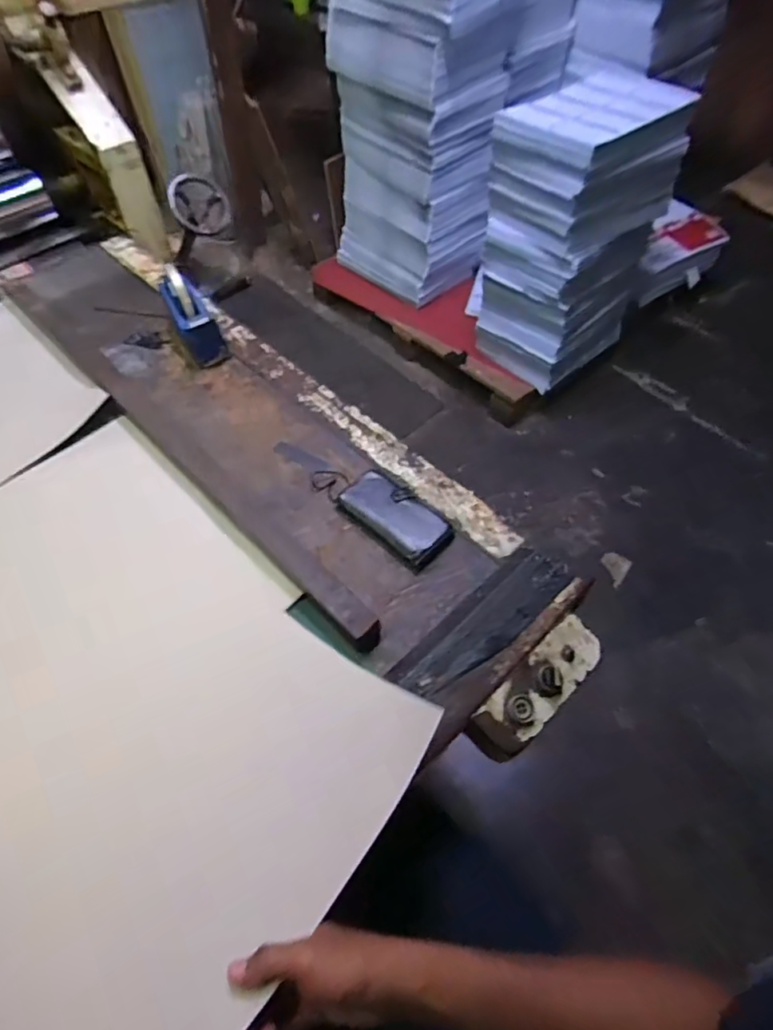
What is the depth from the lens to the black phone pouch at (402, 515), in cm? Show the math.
Opposite edges: (354, 481), (440, 553)
Actual size across the line of sight ≈ 15.3 cm
Size in pixels = sqrt((440 - 354)^2 + (553 - 481)^2) = 112 px
Focal length ≈ 560 px
Depth = focal length * actual size / size in pixels = 560 * 15.3 / 112 = 76.5 cm
